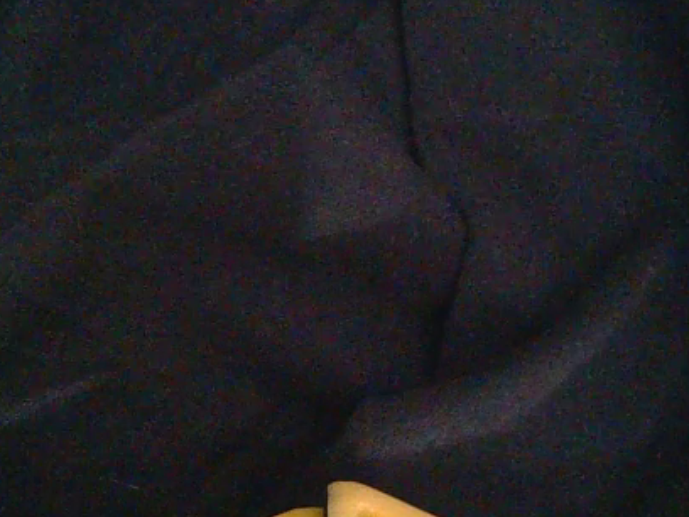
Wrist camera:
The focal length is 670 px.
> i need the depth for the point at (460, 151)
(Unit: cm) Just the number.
12.1
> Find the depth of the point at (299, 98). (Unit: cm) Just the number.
11.8
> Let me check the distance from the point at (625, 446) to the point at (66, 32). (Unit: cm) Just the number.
11.4
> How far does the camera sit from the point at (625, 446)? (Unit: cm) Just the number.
10.8
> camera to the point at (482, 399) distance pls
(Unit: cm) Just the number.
10.5
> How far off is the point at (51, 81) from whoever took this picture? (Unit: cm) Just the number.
10.8
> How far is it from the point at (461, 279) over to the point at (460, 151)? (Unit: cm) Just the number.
2.4
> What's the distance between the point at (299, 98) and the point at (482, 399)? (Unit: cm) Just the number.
6.0
